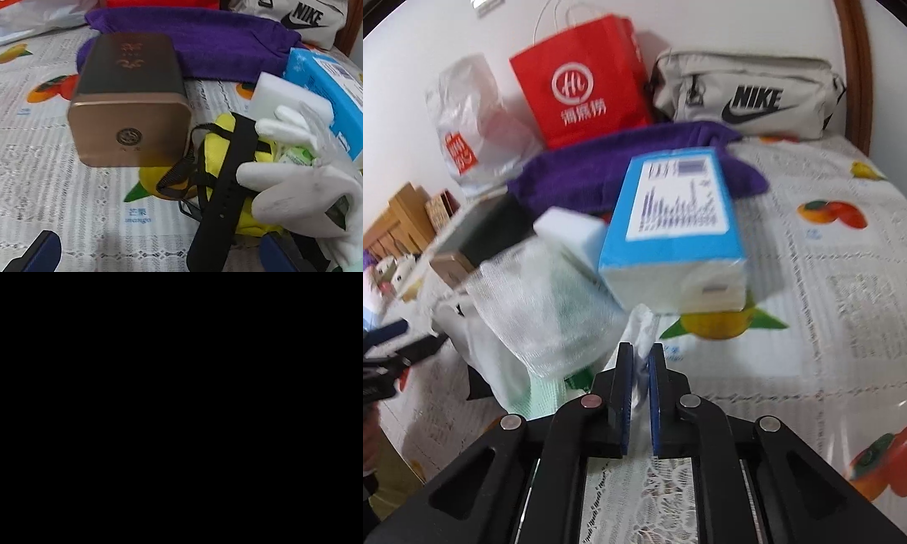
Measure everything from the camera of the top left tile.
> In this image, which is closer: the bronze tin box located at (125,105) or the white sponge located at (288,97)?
It looks like the bronze tin box is nearer.
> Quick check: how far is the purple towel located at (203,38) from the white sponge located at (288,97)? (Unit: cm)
Around 22.6 centimetres.
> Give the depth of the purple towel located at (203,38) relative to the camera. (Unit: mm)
Maybe 351 millimetres.
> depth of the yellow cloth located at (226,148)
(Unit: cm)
Close to 16.9 centimetres.
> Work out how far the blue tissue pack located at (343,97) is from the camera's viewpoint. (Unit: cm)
Approximately 18.5 centimetres.
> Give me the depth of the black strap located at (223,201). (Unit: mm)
Estimated at 137 millimetres.
